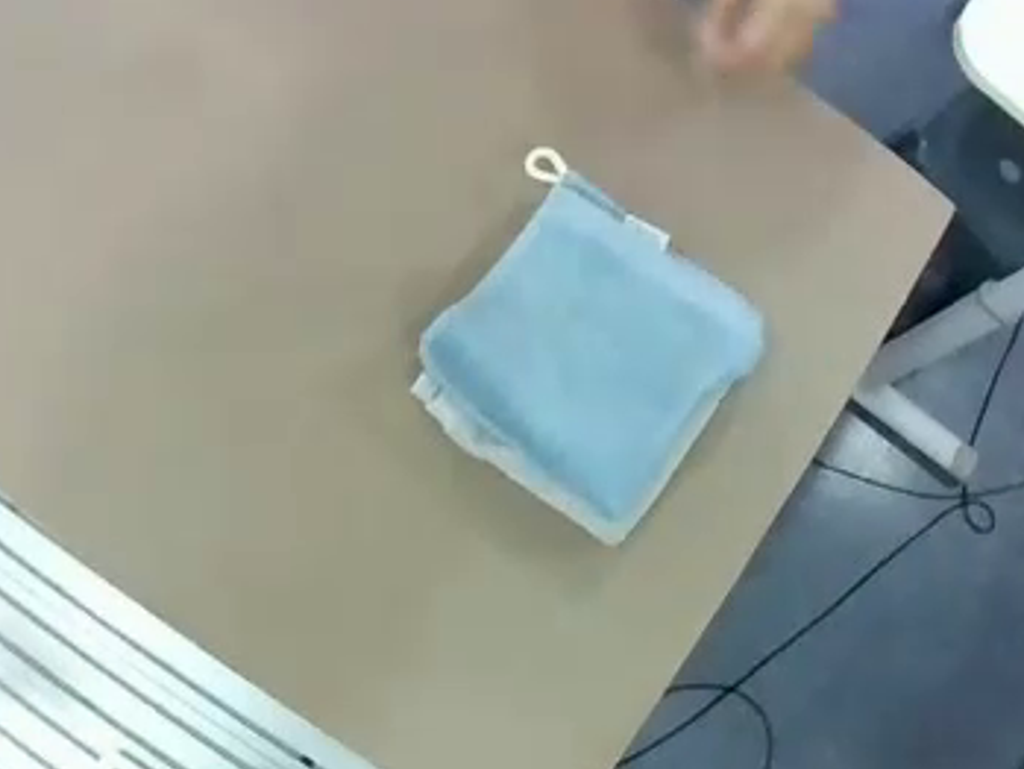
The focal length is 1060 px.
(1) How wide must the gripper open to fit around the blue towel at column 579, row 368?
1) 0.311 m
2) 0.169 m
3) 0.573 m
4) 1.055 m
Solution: 2
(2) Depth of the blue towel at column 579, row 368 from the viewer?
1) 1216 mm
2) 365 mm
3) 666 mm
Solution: 3
